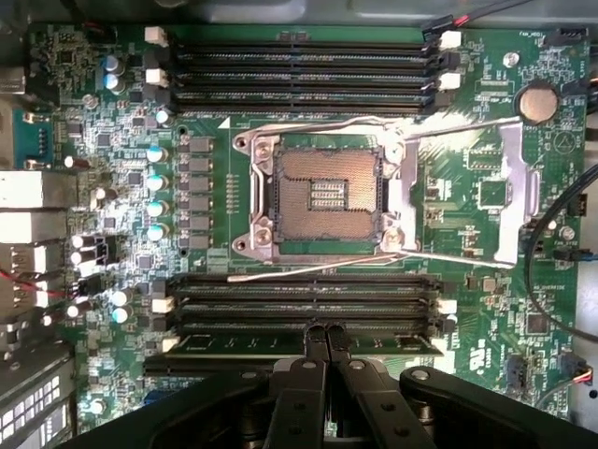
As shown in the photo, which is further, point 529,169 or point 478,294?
point 478,294

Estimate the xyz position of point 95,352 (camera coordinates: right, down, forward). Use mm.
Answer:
(-114, 70, 206)

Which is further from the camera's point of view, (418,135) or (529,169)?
(418,135)

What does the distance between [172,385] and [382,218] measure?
151 millimetres

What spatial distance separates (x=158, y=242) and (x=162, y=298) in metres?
0.032

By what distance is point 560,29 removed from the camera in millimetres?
192

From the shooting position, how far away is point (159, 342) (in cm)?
20.6

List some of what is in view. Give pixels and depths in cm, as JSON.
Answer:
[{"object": "motherboard", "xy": [487, 309], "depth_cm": 20.6}]

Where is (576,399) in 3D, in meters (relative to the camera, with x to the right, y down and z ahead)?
(0.165, 0.102, 0.216)

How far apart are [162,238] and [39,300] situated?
0.069 m

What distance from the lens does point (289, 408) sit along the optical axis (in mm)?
82

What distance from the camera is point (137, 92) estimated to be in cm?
19.6

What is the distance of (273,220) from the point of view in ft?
0.655

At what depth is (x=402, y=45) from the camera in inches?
7.64

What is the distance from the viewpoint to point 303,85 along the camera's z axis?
194 mm

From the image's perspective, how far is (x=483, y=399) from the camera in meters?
0.087

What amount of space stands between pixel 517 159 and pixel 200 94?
0.155m
